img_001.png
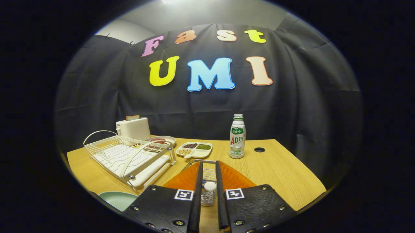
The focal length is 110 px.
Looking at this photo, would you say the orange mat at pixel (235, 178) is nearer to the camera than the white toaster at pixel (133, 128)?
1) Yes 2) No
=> 1
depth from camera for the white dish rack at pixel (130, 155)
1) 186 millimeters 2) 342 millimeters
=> 2
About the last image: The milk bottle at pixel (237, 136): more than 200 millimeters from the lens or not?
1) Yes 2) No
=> 1
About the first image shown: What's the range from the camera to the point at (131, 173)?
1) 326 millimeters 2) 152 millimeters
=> 2
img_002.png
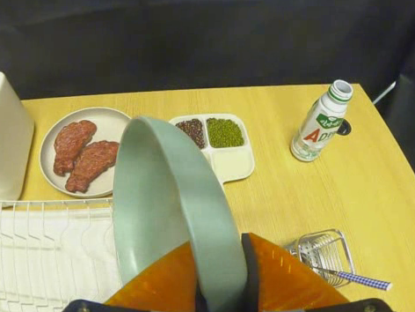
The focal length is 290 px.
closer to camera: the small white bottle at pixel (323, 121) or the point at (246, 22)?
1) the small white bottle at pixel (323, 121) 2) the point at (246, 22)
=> 1
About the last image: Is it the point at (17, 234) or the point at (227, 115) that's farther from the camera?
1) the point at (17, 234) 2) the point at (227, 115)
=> 2
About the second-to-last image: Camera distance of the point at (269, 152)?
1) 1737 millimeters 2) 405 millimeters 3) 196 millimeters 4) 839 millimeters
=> 2
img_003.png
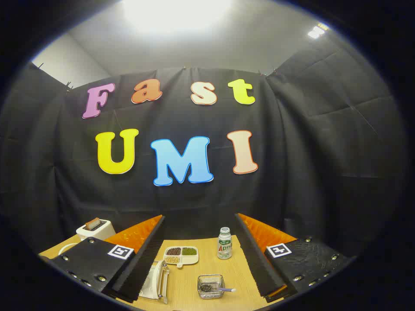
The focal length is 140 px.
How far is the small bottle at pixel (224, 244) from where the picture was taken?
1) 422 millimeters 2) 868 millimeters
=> 1
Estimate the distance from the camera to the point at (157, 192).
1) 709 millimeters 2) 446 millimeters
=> 1
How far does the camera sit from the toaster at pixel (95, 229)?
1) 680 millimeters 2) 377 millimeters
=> 2
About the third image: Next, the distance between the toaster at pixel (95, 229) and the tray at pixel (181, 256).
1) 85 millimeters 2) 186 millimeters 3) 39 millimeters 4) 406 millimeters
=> 4
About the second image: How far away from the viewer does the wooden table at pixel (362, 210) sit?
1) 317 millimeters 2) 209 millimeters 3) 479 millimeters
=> 3
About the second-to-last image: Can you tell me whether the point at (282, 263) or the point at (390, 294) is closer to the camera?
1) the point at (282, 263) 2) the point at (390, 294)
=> 1
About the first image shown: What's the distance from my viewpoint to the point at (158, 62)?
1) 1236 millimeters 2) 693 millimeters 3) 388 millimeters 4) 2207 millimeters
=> 2
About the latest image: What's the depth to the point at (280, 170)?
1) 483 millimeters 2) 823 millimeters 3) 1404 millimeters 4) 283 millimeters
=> 2
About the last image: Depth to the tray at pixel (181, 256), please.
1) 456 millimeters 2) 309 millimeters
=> 1
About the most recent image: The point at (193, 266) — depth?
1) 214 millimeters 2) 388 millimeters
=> 2
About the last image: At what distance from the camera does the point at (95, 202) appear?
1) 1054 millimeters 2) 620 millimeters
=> 2
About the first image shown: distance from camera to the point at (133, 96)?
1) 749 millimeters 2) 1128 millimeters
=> 1
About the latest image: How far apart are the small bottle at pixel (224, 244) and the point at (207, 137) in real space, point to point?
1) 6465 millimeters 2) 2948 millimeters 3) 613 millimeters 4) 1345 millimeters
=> 3
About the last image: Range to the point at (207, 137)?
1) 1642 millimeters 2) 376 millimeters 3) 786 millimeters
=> 3
